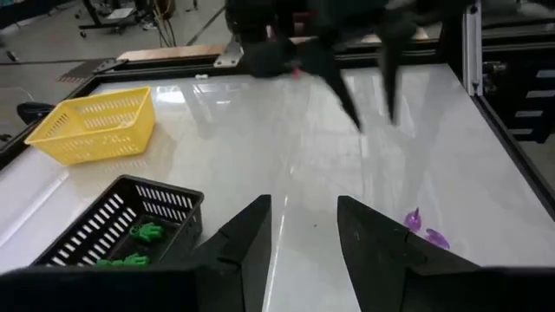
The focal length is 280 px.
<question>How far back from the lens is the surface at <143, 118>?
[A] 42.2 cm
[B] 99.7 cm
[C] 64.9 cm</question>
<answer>[A] 42.2 cm</answer>
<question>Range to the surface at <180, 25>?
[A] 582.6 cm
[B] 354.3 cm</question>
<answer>[B] 354.3 cm</answer>
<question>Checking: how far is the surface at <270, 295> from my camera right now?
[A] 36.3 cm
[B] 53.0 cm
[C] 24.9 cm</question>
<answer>[C] 24.9 cm</answer>
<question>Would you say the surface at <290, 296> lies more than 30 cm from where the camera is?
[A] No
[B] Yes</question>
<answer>[A] No</answer>
